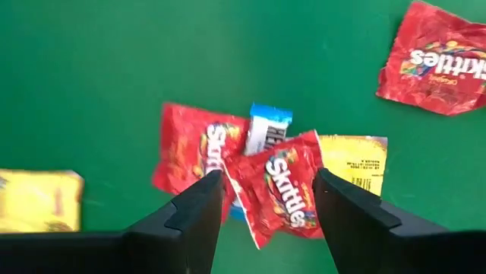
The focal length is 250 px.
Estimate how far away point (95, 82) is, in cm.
20.5
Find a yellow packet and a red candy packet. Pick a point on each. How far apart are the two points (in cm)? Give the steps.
Yellow packet: at (353, 153), depth ≈ 19.5 cm
Red candy packet: at (272, 174), depth ≈ 18.3 cm
Gap in the image plane ≈ 6.7 cm
Depth gap = 19.5 − 18.3 = 1.2 cm
Distance = √(gap in the image plane² + depth gap²) = √(6.7² + 1.2²) = 6.8 cm
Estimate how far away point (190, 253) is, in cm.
6.2
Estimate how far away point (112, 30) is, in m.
0.202
